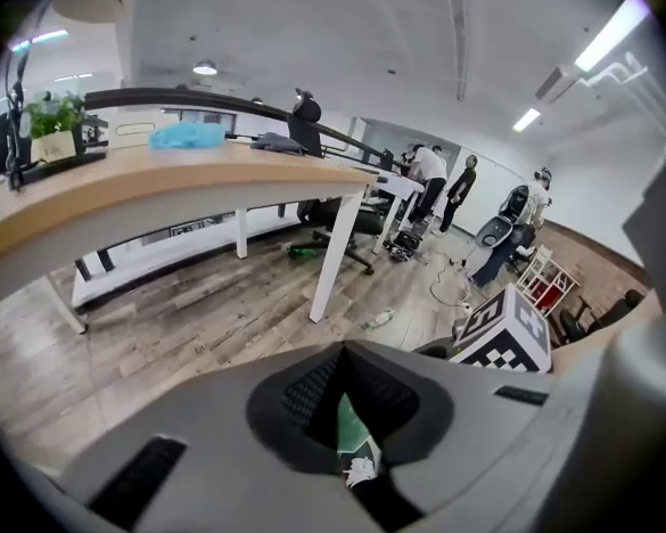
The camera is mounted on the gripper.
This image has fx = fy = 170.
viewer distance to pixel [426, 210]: 272.5 centimeters
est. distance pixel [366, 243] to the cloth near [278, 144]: 153.4 centimeters
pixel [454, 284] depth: 164.9 centimeters
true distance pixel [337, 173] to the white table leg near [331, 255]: 36.5 centimeters
